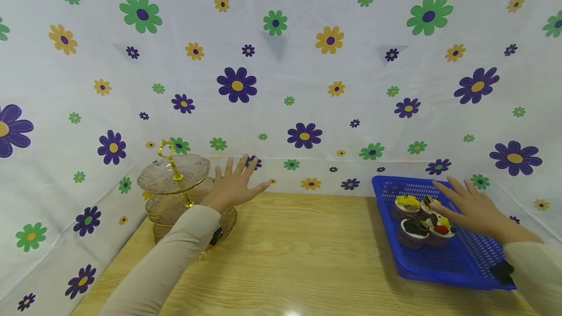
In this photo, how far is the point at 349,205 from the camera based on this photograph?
73.4 cm

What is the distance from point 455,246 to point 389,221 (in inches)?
8.07

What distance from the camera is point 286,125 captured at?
0.600 meters

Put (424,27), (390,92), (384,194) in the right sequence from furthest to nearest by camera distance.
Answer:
(384,194), (390,92), (424,27)

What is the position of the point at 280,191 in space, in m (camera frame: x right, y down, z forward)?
(0.002, 0.136, 0.779)

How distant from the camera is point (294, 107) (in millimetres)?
564

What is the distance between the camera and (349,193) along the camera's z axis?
2.510 ft

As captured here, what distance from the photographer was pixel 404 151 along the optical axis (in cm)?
64.0

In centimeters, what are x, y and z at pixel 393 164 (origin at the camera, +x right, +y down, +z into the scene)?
(35.4, 2.4, 67.5)

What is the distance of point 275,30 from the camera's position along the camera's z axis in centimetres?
45.3

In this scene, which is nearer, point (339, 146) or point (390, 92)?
point (390, 92)

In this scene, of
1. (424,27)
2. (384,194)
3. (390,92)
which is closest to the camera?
(424,27)

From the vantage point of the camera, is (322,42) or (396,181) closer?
(322,42)

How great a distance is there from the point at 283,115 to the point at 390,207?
1.521 ft

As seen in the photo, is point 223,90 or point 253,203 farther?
point 253,203

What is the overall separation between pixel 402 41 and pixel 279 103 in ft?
1.006

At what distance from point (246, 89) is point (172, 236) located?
39.1 cm

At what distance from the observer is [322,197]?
2.509ft

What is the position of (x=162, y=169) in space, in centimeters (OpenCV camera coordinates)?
(-29.2, 3.1, 54.0)

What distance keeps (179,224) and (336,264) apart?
41.1 centimetres

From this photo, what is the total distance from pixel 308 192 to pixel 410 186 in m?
0.333

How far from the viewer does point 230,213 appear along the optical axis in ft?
2.223

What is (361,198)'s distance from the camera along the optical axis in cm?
75.2
